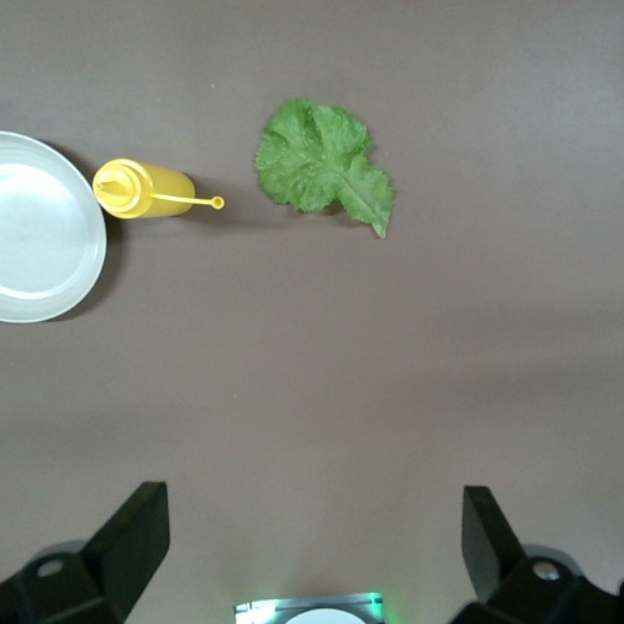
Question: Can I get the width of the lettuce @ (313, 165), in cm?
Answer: Roughly 14.2 centimeters.

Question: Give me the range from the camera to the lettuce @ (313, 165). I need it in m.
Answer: Estimated at 0.531 meters.

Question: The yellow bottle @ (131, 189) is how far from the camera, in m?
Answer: Estimated at 0.397 meters.

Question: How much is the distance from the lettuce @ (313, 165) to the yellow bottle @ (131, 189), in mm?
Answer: It's about 198 millimeters.

